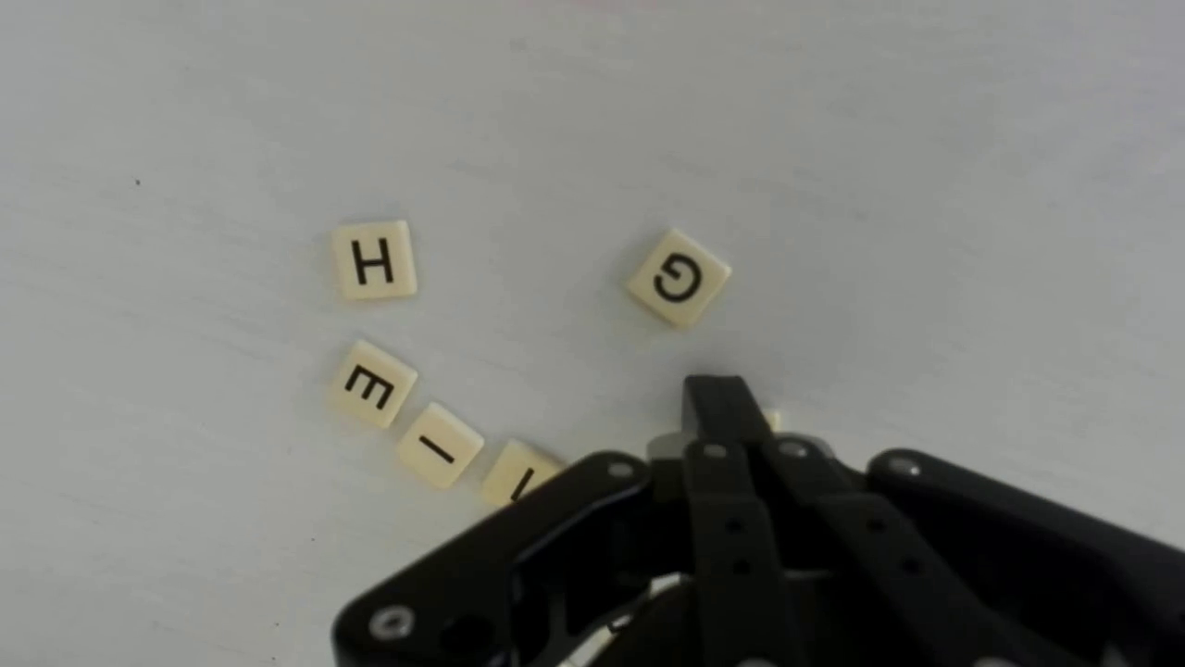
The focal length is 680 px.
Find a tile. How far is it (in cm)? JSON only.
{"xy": [677, 283], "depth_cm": 16.6}
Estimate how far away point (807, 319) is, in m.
0.17
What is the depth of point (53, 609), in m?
0.21
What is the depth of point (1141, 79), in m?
0.15
